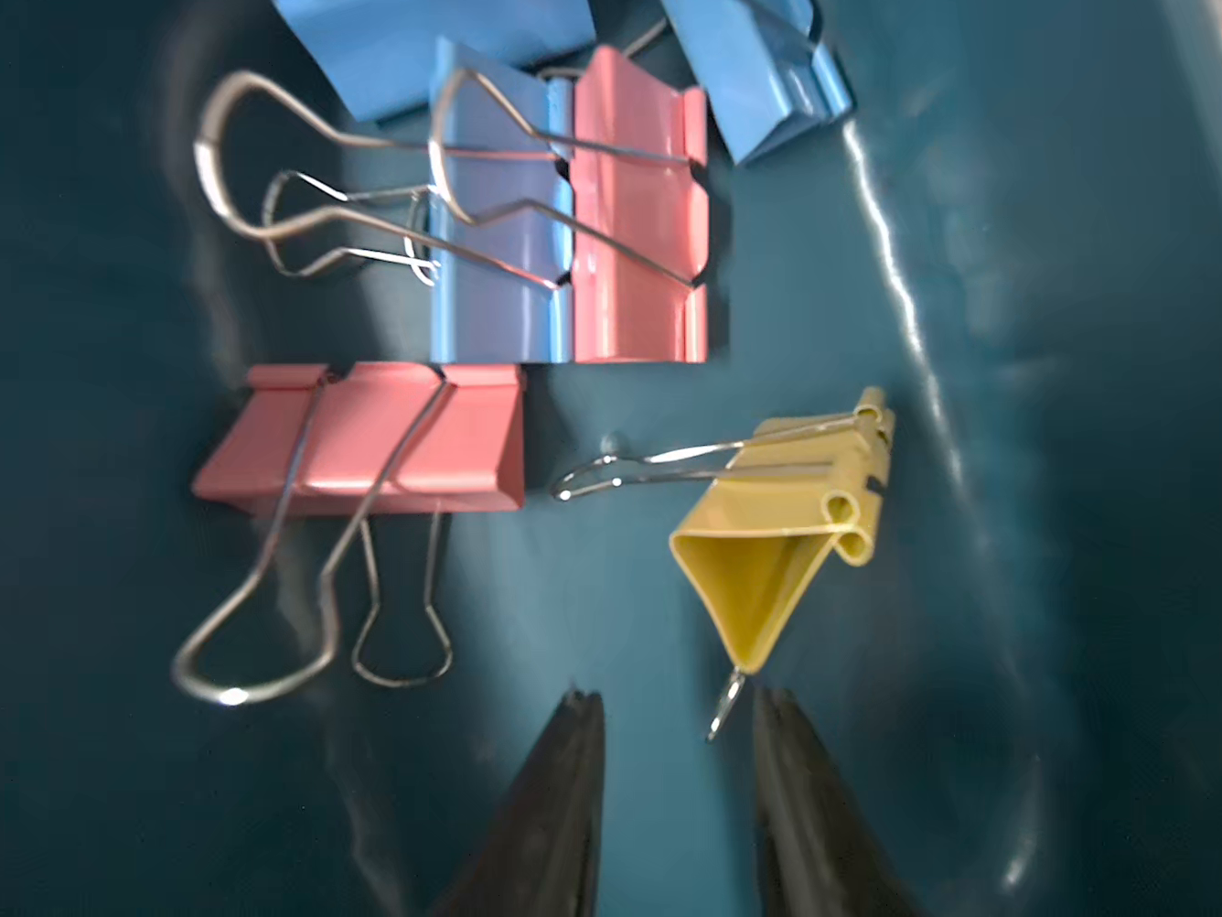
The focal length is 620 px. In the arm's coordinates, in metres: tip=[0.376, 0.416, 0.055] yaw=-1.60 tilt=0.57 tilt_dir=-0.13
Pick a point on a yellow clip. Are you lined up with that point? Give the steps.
Yellow clip: at (763, 577)
Going straight down, the gripper lands at: (674, 652)
Offset right in the image ≈ 0.009 m
Offset up in the image ≈ 0.023 m
Image right, in the arm's axes = (cos(yaw), sin(yaw)) = (cos(-1.60), sin(-1.60)) = (-0.029, -1.000)
Image up, in the arm's axes = (-sin(yaw), cos(yaw)) = (1.000, -0.029)
Move = offset right × image right + offset up × image up = 0.009 × (-0.029, -1.000) + 0.023 × (1.000, -0.029) = (0.023, -0.010) m
Goal = tip + move = (0.376, 0.416) + (0.023, -0.010) = (0.399, 0.406) m
Length of the move = √(0.023² + (-0.010)²) = 0.025 m
Lined up (within 0.02 m)? 0.025 ≥ 0.02, so no
